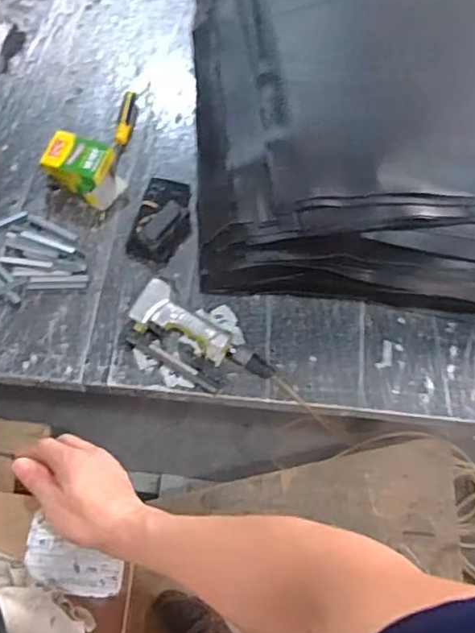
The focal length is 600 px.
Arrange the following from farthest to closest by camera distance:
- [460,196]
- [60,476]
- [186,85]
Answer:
[186,85]
[460,196]
[60,476]

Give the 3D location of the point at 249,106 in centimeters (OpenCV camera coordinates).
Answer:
(1.5, -30.0, 85.5)

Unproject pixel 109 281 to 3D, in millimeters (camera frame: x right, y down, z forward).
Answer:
(-225, -62, 1041)

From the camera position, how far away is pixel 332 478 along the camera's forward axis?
1.511m

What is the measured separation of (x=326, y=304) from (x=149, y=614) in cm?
78.7

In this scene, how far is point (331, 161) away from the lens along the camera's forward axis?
0.781 m

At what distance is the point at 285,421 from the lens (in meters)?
1.614

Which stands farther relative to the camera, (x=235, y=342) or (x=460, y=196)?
(x=235, y=342)

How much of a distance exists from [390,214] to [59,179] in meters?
0.618

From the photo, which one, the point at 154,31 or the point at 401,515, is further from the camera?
the point at 401,515

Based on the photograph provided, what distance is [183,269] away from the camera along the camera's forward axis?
3.456ft

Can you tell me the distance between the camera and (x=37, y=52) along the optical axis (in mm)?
1209

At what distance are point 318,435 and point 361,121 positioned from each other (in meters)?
0.973

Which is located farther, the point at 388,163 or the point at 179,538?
the point at 388,163

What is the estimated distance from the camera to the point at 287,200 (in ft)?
2.632

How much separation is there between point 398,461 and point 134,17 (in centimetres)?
118.5

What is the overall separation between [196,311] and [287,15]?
48.2cm

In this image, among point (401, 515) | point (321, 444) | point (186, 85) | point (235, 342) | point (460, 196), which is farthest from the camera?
point (321, 444)

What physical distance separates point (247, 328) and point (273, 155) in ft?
1.064

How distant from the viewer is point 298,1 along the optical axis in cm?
90.1

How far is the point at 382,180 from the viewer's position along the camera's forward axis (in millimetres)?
783

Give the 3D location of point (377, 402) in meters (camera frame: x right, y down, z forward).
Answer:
(0.221, 0.136, 0.995)

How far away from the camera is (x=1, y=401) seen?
5.615ft
